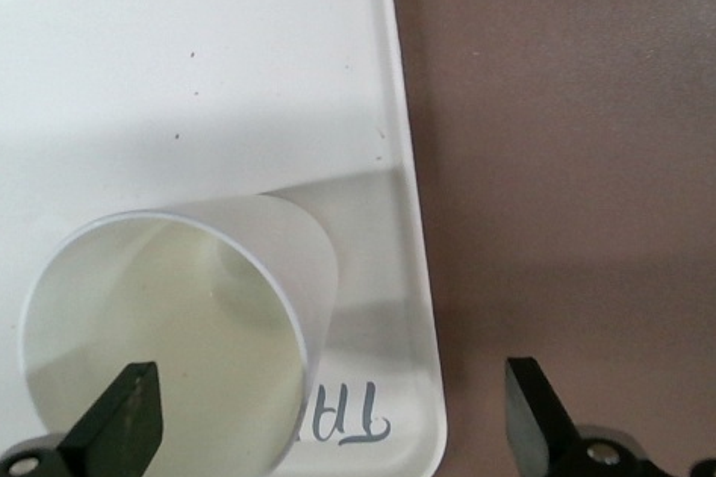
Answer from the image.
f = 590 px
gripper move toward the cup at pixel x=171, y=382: 5 centimetres to the left, 1 centimetre down, 2 centimetres forward
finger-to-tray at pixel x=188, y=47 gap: 13 centimetres
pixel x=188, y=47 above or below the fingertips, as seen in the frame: above
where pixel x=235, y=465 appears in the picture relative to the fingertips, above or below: below
